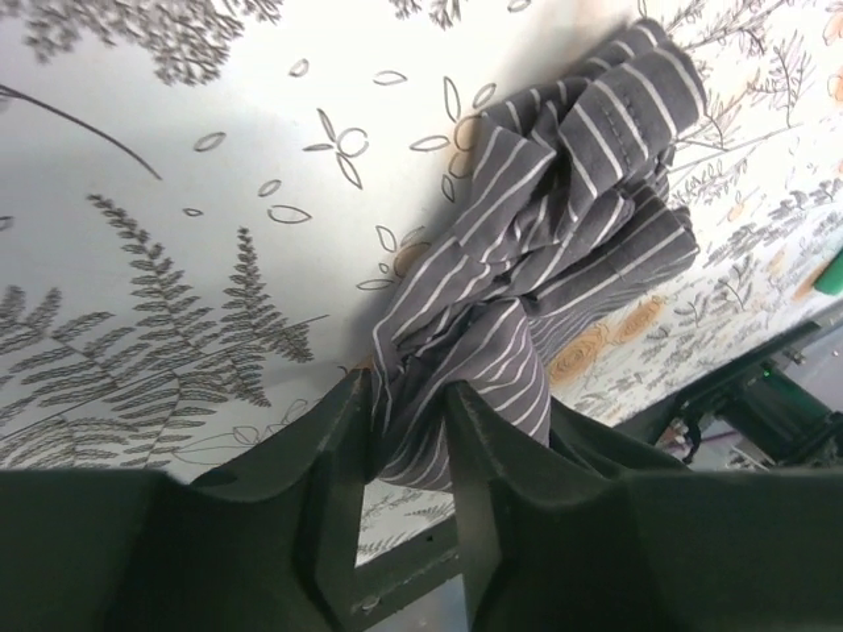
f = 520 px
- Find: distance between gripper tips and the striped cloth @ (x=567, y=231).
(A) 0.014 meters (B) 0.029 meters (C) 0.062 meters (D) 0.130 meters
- (C)
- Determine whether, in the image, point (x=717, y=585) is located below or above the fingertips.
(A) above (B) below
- (B)
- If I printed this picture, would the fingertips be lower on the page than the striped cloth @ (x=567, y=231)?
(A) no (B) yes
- (B)
